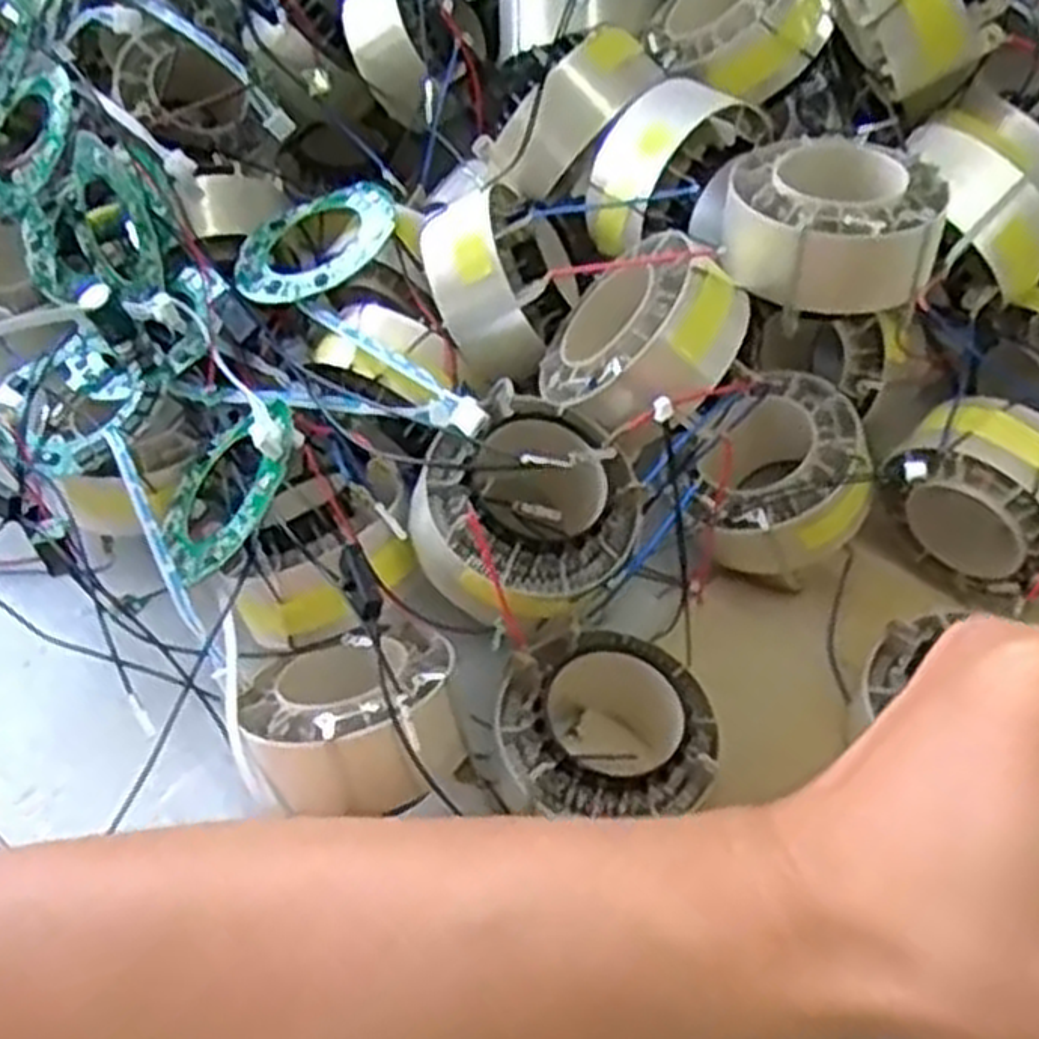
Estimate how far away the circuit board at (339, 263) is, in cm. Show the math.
Opposite edges: (234, 287), (397, 205)
Physical size ~ 6.9 cm
Size in pixels = sqrt((397 - 234)**2 + (287 - 205)**2) = 182 px
Focal length ~ 1130 px
Depth = focal length * physical size / size in pixels = 1130 * 6.9 / 182 = 42.8 cm
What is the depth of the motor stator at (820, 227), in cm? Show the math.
Opposite edges: (721, 225), (944, 225)
Physical size ~ 7.1 cm
Size in pixels = 944 - 721 = 223 px
Depth = focal length * physical size / size in pixels = 1130 * 7.1 / 223 = 36.0 cm
